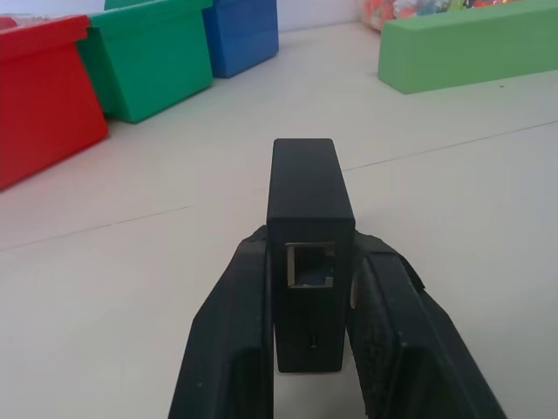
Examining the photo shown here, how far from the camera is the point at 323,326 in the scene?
0.289 feet

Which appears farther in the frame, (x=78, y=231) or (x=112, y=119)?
(x=112, y=119)

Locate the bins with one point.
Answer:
[148,61]

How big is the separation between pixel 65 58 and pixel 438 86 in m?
0.29

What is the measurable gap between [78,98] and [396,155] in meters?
0.23

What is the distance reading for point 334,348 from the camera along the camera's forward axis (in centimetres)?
9.1

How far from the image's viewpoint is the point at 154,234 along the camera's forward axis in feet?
0.54

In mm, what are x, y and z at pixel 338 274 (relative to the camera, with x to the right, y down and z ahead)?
(14, 15, 81)

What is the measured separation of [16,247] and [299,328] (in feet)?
0.52

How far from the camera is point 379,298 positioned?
6.4 cm

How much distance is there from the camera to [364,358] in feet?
0.23

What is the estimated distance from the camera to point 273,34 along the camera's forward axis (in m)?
0.42

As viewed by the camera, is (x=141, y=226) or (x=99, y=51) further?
(x=99, y=51)

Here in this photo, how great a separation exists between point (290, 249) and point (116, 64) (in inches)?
10.44

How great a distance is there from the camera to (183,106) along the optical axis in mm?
314

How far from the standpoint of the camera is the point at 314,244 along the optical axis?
79 millimetres

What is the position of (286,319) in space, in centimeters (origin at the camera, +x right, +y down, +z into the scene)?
(0.2, 2.8, 8.8)

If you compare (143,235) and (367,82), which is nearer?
(143,235)
